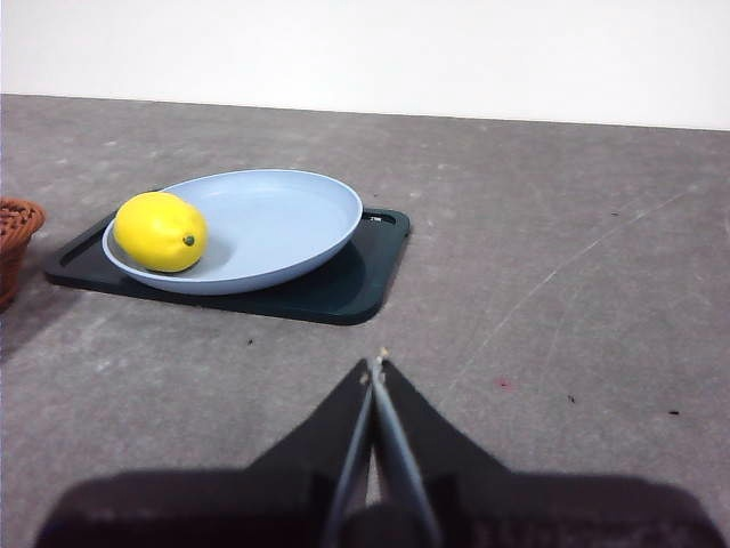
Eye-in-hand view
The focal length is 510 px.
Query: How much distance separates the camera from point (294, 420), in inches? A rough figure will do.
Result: About 11 in.
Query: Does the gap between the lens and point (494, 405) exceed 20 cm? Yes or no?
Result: Yes.
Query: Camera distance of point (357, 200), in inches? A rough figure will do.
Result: About 17 in.
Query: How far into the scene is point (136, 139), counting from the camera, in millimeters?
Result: About 677 mm.
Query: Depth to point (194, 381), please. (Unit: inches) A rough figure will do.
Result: About 12 in.
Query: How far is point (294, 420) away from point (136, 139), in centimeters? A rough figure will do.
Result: About 54 cm.
